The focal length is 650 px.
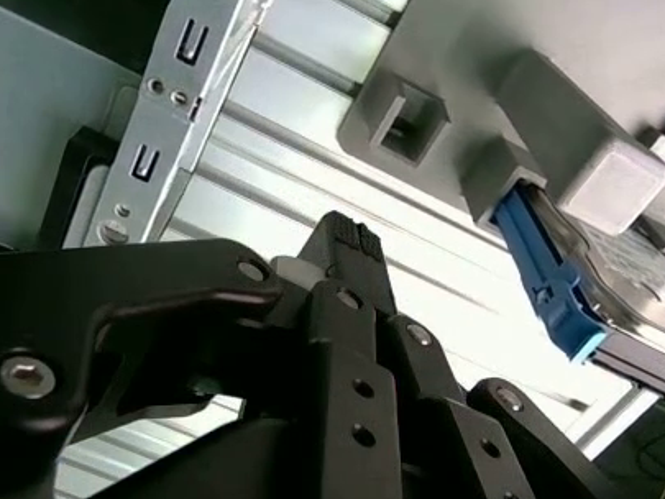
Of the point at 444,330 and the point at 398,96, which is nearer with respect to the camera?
the point at 398,96

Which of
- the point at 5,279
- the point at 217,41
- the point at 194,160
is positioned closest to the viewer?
the point at 5,279

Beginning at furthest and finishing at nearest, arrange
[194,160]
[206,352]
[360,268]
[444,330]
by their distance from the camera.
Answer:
[444,330]
[194,160]
[360,268]
[206,352]

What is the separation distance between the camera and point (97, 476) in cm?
50.2

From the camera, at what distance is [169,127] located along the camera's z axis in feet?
0.60

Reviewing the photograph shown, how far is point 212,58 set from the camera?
0.571 ft

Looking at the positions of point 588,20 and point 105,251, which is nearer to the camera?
point 105,251

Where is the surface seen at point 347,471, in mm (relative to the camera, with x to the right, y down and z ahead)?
(2, 26, 75)

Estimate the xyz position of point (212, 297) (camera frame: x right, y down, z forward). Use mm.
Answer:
(-19, 8, 102)

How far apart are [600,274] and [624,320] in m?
0.02

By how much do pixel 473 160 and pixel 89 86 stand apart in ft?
0.75

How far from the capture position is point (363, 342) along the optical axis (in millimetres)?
113

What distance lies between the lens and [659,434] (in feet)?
5.12

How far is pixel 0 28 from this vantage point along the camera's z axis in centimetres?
18.5

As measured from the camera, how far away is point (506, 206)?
1.091ft

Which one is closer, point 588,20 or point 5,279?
point 5,279

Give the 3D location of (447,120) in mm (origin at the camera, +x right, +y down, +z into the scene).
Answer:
(54, -61, 318)

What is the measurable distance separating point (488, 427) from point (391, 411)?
0.060 ft

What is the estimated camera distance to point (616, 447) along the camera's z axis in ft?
5.21

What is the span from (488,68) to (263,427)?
294mm

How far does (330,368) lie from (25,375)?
0.04 m

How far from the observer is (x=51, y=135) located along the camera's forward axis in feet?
0.66

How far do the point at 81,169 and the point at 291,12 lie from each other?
7.07 inches
